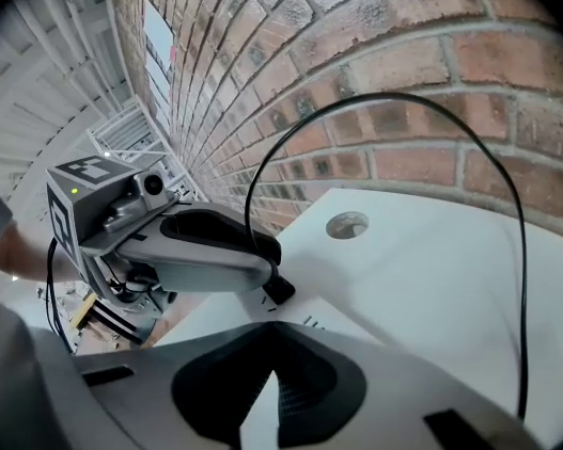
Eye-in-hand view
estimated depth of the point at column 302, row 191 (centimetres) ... 40
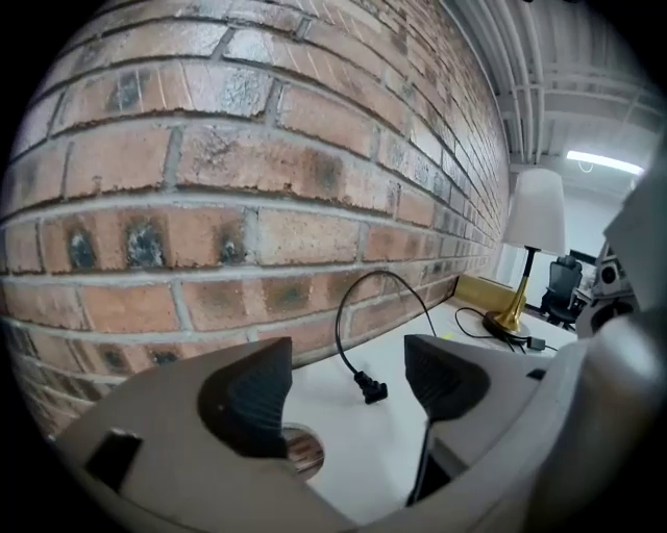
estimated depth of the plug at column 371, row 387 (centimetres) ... 14
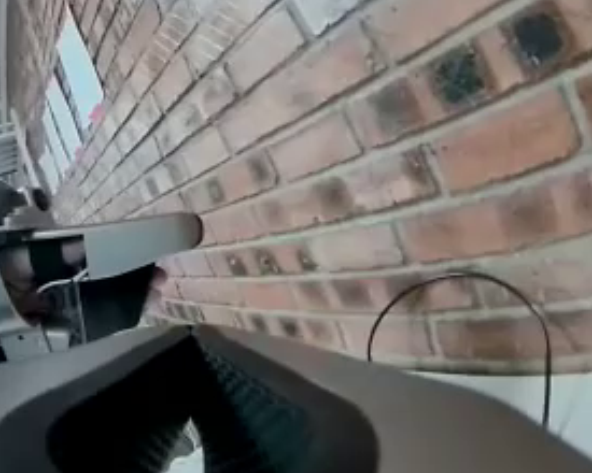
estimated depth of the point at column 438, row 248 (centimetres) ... 32
